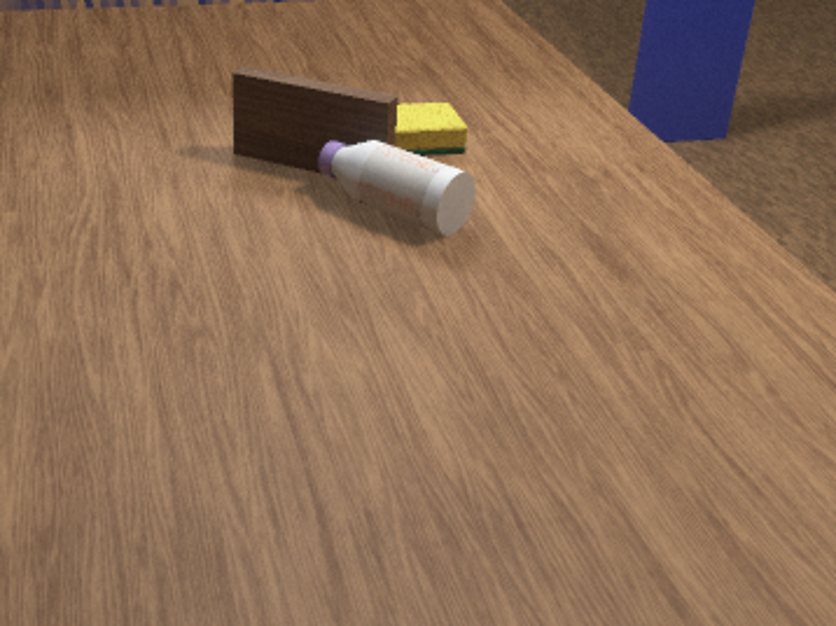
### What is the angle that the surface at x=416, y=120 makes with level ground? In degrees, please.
About 2 degrees.

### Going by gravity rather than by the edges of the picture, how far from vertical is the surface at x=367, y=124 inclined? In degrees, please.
About 0 degrees.

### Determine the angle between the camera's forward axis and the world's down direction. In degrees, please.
About 60 degrees.

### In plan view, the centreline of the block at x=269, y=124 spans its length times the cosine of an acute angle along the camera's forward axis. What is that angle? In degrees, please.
About 70 degrees.

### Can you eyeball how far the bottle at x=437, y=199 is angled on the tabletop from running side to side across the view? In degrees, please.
About 37 degrees.

